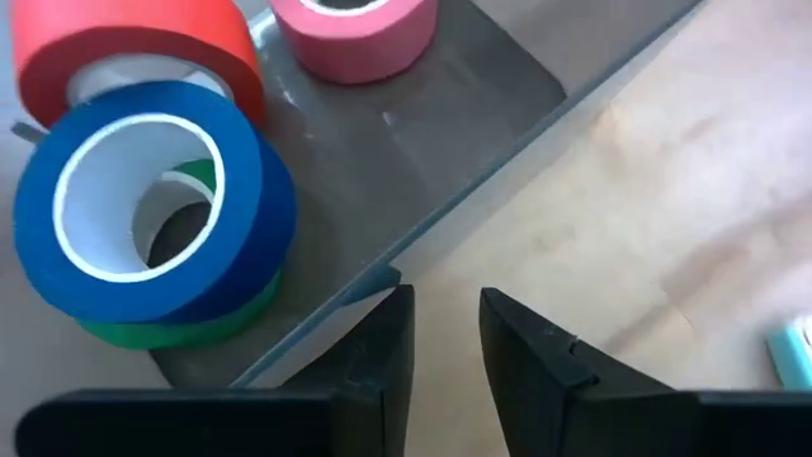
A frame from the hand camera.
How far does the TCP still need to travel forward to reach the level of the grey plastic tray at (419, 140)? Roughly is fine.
8 cm
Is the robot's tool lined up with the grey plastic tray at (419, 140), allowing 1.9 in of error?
yes
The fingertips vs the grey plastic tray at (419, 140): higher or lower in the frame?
lower
